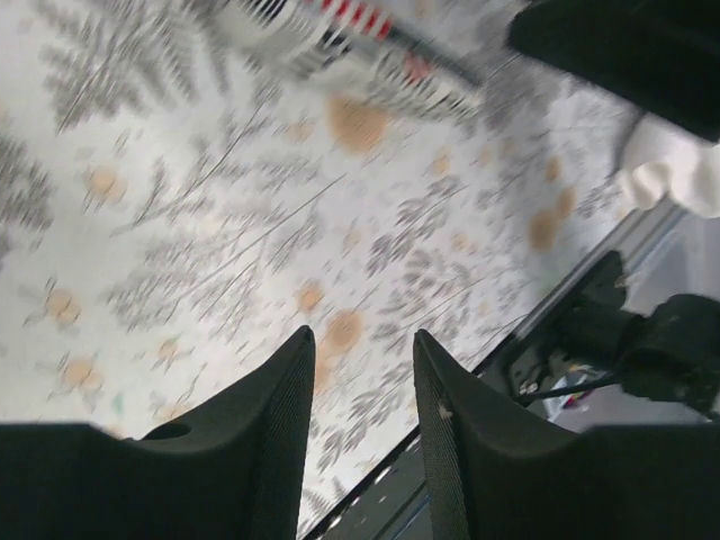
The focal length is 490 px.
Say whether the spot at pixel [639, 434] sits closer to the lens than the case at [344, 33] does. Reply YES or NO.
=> YES
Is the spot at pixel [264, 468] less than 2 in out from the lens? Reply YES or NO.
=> NO
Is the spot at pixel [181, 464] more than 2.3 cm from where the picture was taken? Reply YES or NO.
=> YES
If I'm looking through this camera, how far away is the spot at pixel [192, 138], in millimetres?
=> The spot at pixel [192, 138] sits about 253 mm away.
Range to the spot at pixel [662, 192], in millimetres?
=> 491 mm from the camera.
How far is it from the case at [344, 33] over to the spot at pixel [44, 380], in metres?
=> 0.219 m
